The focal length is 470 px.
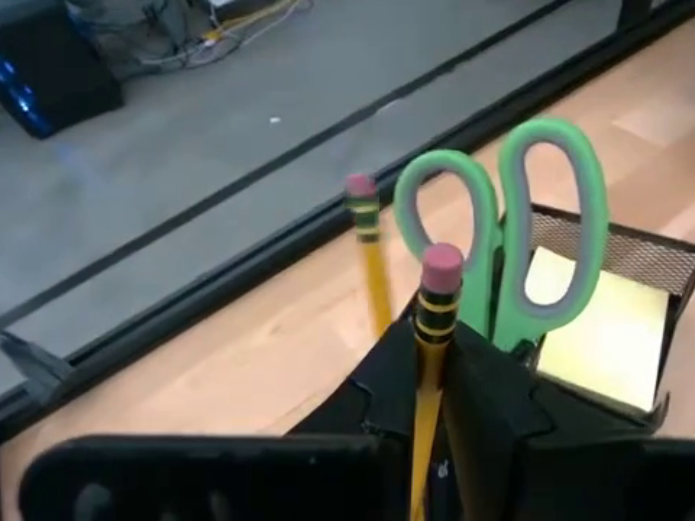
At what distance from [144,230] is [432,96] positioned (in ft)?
4.163

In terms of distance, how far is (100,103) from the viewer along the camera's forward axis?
2.531 metres

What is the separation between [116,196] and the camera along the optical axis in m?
2.000

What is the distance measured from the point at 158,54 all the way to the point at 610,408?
310.5 cm

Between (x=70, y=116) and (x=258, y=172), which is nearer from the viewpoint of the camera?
(x=258, y=172)

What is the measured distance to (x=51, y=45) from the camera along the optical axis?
2286 mm

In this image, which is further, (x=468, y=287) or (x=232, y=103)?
(x=232, y=103)

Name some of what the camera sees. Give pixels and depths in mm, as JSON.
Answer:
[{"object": "green-handled scissors", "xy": [520, 217], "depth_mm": 159}, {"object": "yellow pencil", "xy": [427, 379], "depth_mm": 93}, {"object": "pink eraser", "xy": [443, 267], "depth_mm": 85}]

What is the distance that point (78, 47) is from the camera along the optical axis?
2333 millimetres

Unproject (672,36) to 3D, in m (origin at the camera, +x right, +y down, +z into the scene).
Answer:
(0.311, -0.214, 0.430)

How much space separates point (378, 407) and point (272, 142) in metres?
2.027

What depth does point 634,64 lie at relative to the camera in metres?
0.416

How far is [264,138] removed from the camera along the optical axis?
2032 mm

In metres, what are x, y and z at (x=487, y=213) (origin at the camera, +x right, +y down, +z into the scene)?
(0.050, -0.017, 0.165)

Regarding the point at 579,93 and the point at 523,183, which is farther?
the point at 579,93

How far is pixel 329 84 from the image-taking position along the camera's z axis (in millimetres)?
2190

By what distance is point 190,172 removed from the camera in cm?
199.4

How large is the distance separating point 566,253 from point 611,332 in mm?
53
